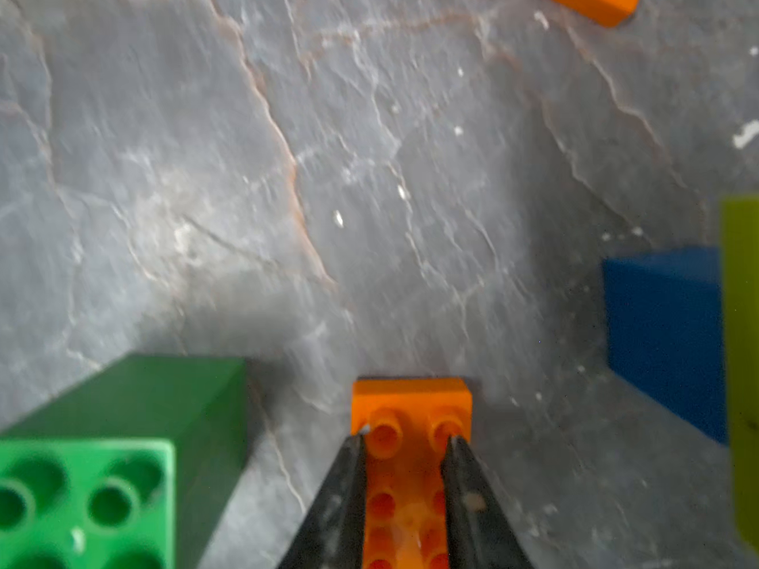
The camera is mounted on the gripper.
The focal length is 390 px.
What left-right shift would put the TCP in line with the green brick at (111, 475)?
5.1 centimeters to the left
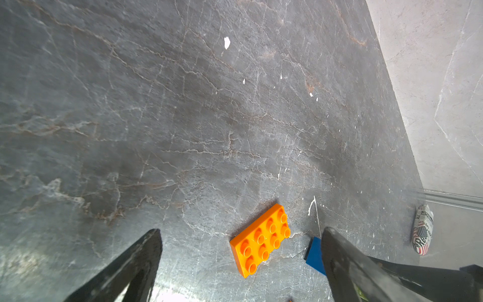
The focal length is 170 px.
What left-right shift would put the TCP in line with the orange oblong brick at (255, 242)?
1.4 centimeters to the right
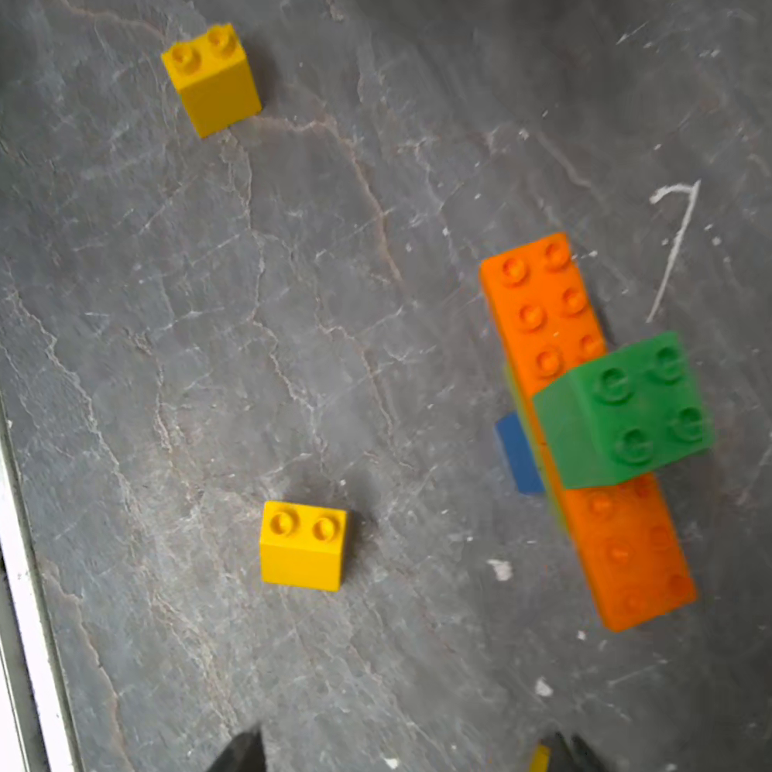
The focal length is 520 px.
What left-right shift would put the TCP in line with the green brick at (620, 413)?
5.5 centimeters to the right
